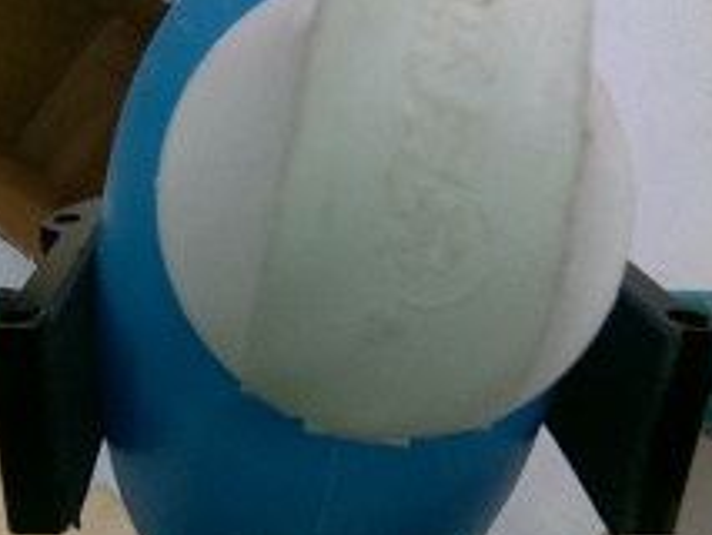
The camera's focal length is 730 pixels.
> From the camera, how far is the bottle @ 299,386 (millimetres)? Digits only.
66
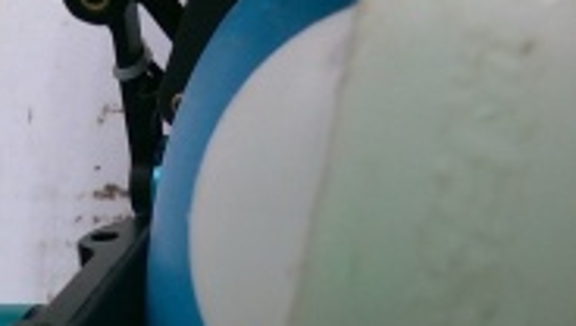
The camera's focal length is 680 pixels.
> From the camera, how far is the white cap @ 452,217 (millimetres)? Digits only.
60
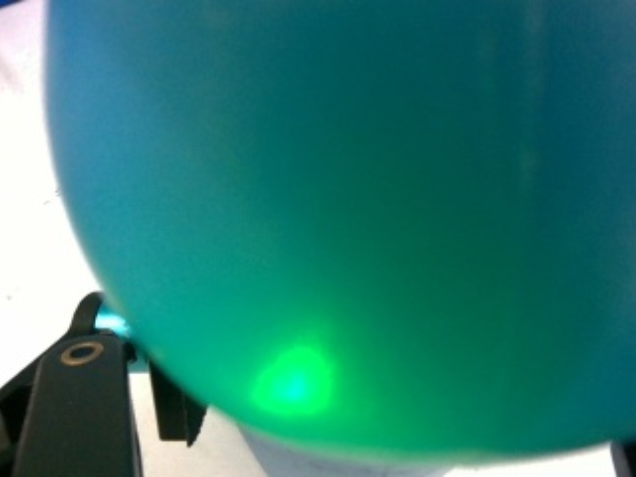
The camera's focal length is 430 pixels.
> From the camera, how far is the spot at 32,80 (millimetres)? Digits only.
272
